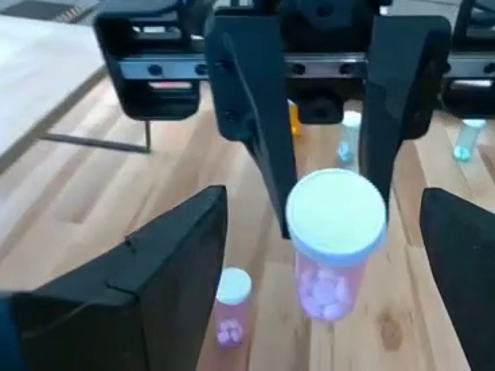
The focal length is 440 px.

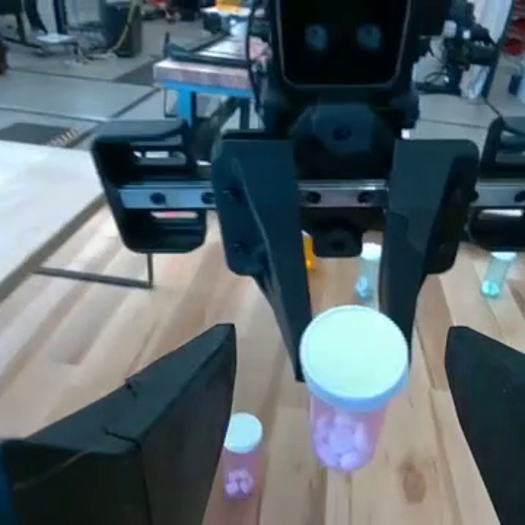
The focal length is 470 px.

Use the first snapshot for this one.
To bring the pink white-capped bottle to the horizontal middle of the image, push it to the left.
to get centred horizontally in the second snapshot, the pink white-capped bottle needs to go left.
